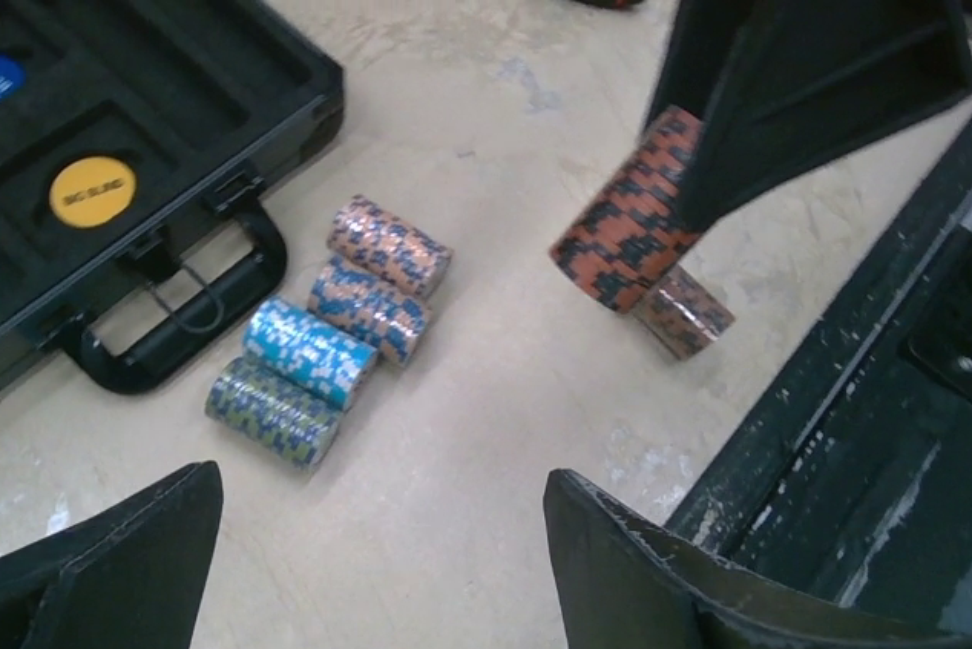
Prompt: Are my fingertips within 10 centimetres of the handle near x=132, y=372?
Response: No.

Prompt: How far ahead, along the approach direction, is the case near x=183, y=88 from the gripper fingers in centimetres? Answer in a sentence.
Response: Along the gripper's pointing direction, the case near x=183, y=88 lies ahead of the fingertips by 33.4 centimetres.

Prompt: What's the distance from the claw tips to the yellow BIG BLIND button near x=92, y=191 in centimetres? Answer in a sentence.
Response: Distance from the claw tips to the yellow BIG BLIND button near x=92, y=191 is estimated at 32.8 centimetres.

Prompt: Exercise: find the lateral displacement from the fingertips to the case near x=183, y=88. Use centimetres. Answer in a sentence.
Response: Taken left-right from the claw, the case near x=183, y=88 is located 14.1 centimetres to the left.

